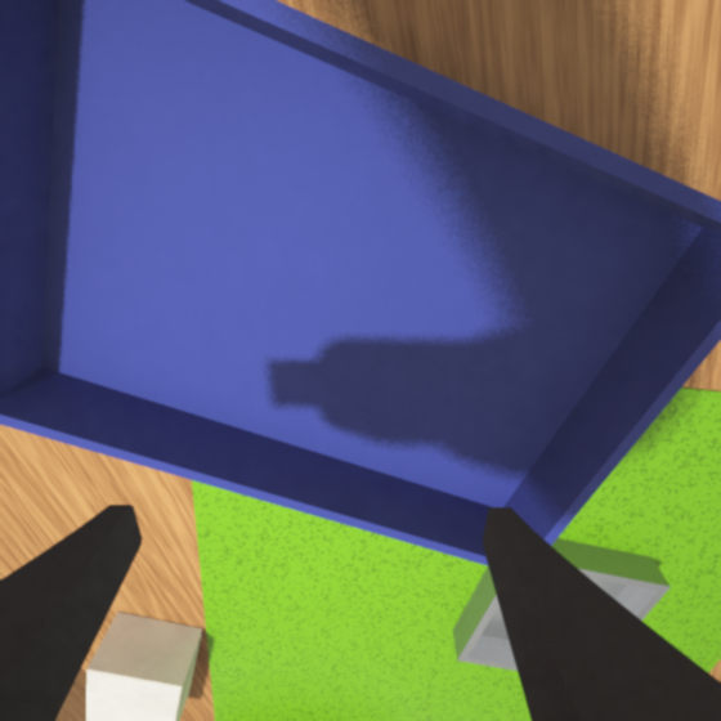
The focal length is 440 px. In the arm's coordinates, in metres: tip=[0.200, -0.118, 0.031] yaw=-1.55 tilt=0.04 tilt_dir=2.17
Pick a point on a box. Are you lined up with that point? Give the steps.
Box: at (142, 670)
Where the gripper would land: (339, 350)
Offset right in the image ≈ -0.114 m
Offset up in the image ≈ -0.197 m
Image right, in the arm's axes = (cos(yaw), sin(yaw)) = (cos(-1.55), sin(-1.55)) = (0.021, -1.000)
Image up, in the arm's axes = (-sin(yaw), cos(yaw)) = (1.000, 0.021)
Move = offset right × image right + offset up × image up = -0.114 × (0.021, -1.000) + (-0.197) × (1.000, 0.021) = (-0.199, 0.110) m
New position = tip + move = (0.200, -0.118) + (-0.199, 0.110) = (0.001, -0.008) m
Distance to move = √((-0.199)² + 0.110²) = 0.227 m
Lined up (within 0.02 m)? 0.227 ≥ 0.02, so no
